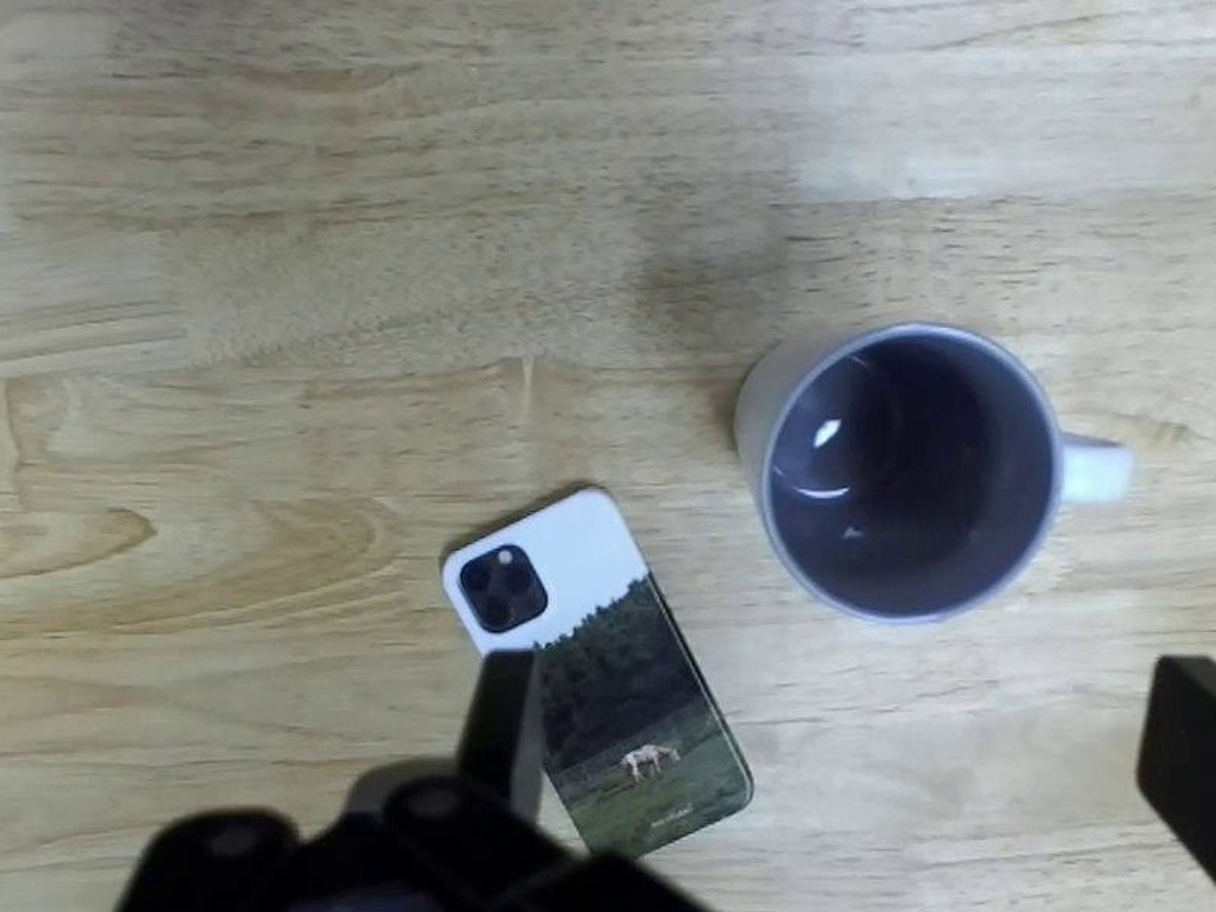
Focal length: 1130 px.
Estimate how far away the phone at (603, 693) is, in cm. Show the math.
Actual span: about 15.3 cm
Endpoints: (515, 517), (677, 840)
Apparent span = sqrt((677 - 515)^2 + (840 - 517)^2) = 361 px
Depth = focal length * actual span / apparent span = 1130 * 15.3 / 361 = 47.9 cm
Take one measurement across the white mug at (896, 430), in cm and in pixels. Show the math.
Actual span: about 8.7 cm
Endpoints: (827, 339), (1012, 582)
Apparent span = sqrt((1012 - 827)^2 + (582 - 339)^2) = 305 px
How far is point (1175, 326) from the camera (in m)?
0.428
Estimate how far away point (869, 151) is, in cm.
40.9
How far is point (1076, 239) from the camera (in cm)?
41.9
